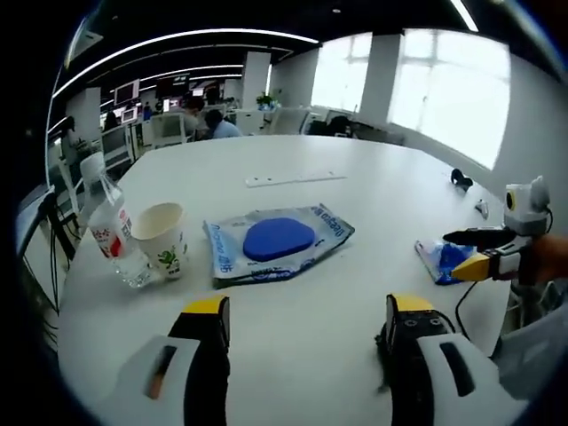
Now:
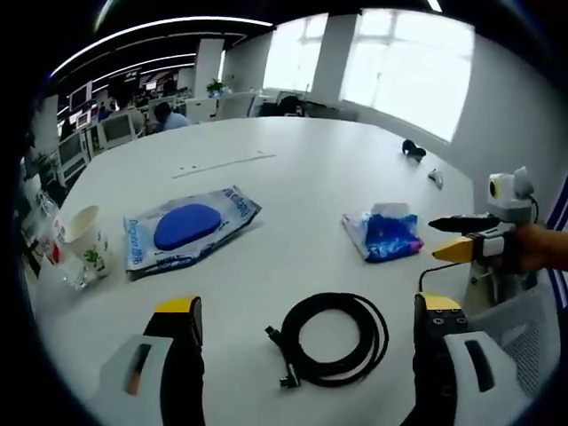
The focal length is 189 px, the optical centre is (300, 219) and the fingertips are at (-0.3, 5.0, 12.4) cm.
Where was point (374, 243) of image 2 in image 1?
[442, 268]
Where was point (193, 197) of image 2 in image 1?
[280, 210]
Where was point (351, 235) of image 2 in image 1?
[424, 260]
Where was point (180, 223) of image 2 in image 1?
[272, 235]
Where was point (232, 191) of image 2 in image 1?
[322, 210]
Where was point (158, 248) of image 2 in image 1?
[249, 258]
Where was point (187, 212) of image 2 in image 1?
[279, 225]
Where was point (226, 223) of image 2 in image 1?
[322, 240]
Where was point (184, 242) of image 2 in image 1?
[278, 255]
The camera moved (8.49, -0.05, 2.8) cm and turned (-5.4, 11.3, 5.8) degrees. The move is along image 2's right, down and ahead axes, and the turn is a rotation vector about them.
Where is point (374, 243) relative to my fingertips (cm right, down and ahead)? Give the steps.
Match in image 1: (442, 268)
Lens distortion: too large to triangulate
Depth ~ 27.6 cm
Right of the camera ~ 11.4 cm
Down from the camera ~ 3.8 cm
From the fingertips = (right, down, depth) - fingertips = (11.4, 3.8, 27.6) - (-0.3, 5.0, 12.4) = (11.7, -1.2, 15.2) cm
If I closed now, would that point be between the fingertips? no
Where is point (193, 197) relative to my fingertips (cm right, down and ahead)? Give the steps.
Match in image 1: (280, 210)
Lens distortion: too large to triangulate
Depth ~ 28.9 cm
Right of the camera ~ -18.9 cm
Down from the camera ~ -3.8 cm
From the fingertips = (right, down, depth) - fingertips = (-18.9, -3.8, 28.9) - (-0.3, 5.0, 12.4) = (-18.6, -8.8, 16.5) cm
If I closed now, would that point be between the fingertips? no
